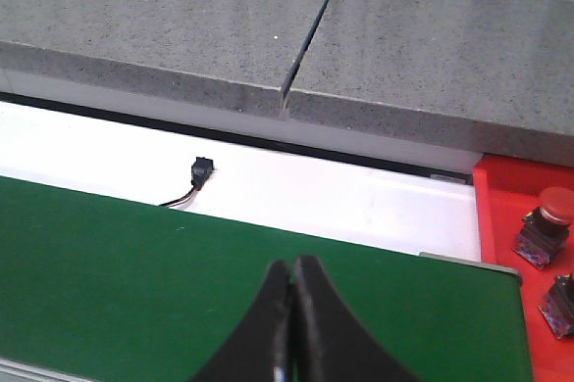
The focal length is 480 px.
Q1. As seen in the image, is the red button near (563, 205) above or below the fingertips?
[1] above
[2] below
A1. 1

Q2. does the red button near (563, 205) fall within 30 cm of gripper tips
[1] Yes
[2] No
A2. 2

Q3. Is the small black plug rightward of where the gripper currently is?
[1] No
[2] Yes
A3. 1

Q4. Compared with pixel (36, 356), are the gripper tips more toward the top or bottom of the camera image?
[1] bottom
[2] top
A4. 2

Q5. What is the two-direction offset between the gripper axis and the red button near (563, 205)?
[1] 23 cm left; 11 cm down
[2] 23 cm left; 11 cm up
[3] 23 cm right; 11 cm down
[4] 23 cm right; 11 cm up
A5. 3

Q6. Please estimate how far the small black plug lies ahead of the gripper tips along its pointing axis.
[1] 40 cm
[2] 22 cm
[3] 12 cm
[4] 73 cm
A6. 1

